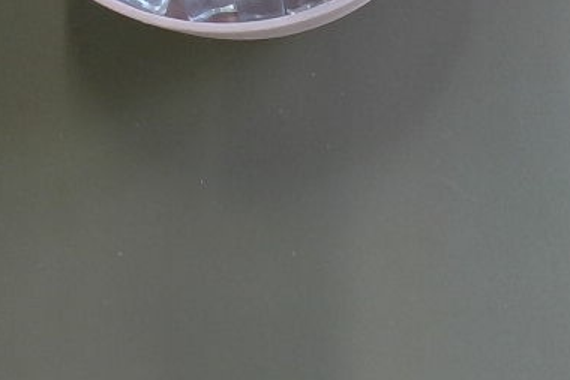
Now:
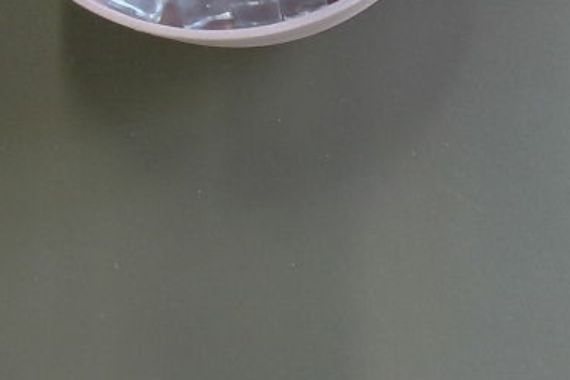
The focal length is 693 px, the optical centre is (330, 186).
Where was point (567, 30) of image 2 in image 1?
[563, 25]
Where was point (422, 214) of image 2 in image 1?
[420, 204]
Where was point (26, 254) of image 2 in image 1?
[30, 241]
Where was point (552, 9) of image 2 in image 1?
[549, 4]
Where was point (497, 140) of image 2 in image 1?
[494, 132]
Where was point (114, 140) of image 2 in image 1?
[118, 130]
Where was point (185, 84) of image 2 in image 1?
[188, 75]
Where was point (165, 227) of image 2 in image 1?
[168, 216]
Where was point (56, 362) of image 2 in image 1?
[60, 347]
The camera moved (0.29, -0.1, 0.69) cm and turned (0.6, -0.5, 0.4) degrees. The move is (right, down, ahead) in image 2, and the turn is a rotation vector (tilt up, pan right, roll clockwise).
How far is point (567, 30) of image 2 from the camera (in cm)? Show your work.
In image 1: (563, 25)
Lens distortion: small
Corrected for the turn = (563, 25) rotated by (-0.6, 0.5, -0.4) degrees = (568, 31)
Shift in x = 568 - 567 = 1 px, too small to triangulate
Depth ≈ 32.7 cm
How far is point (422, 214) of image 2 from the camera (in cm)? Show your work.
In image 1: (420, 204)
Lens distortion: small
Corrected for the turn = (420, 204) rotated by (-0.6, 0.5, -0.4) degrees = (426, 211)
Shift in x = 426 - 422 = 4 px, too small to triangulate
Depth ≈ 32.6 cm
